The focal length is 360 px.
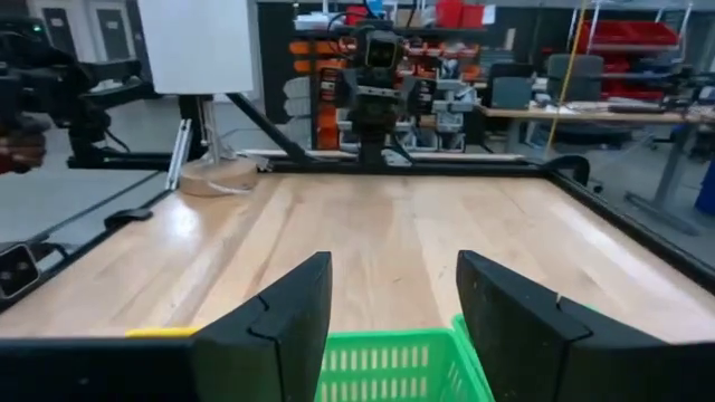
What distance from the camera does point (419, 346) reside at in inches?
9.04

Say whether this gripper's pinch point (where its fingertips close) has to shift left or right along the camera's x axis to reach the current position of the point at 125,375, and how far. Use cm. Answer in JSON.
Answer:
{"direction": "left", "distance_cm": 3.4}

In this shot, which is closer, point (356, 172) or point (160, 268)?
point (160, 268)

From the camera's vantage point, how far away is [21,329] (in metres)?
0.27

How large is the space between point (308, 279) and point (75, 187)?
53.5 cm

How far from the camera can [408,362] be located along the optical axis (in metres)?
0.23

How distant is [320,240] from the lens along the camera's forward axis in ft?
1.26

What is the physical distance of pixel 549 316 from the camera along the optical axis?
0.07 metres

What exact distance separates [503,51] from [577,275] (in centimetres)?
212.8

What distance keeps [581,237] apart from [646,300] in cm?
10.0

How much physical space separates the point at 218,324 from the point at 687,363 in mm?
65

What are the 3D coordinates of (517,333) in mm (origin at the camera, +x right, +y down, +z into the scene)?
(32, 26, 73)

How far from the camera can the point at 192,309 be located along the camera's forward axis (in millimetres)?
291

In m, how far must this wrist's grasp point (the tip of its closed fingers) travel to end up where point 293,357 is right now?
0.05

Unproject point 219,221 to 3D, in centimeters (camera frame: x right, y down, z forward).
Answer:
(-15.8, 2.1, 41.1)

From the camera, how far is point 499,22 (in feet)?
6.77

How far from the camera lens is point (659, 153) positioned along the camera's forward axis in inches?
113.27

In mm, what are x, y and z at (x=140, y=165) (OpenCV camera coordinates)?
(-329, -57, 541)

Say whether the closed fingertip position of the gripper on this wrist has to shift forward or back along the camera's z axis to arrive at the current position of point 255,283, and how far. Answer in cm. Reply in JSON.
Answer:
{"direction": "forward", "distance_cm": 21.4}

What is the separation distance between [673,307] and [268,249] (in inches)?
14.55

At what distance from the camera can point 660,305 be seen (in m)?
0.31

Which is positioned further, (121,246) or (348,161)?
(348,161)

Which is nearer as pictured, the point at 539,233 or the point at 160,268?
the point at 160,268

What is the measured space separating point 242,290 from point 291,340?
10.57 inches

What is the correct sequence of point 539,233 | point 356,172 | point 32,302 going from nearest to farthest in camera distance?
point 32,302 < point 539,233 < point 356,172

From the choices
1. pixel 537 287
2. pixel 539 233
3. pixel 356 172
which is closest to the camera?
pixel 537 287

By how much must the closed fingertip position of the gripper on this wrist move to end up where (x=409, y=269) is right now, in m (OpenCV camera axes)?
(0.038, 0.045, 0.236)
